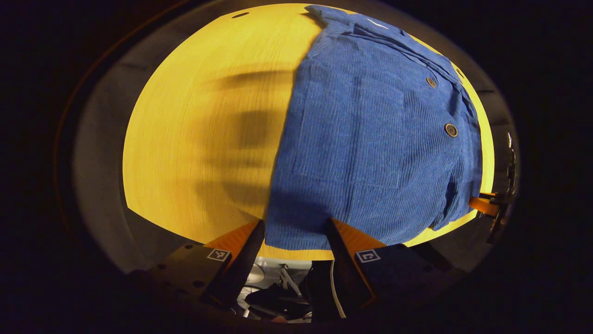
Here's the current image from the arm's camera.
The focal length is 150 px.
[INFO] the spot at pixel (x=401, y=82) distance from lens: 12 cm
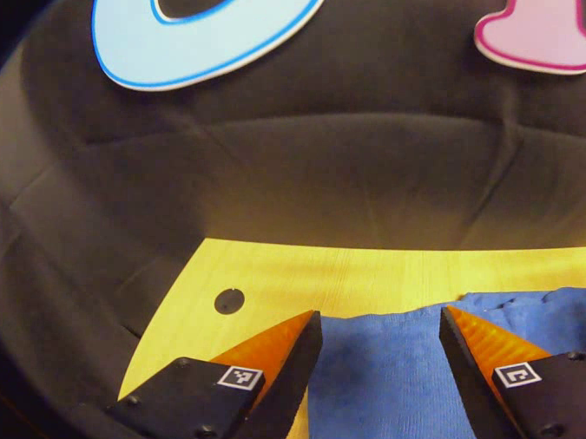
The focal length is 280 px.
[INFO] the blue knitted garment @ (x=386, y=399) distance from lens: 18 cm
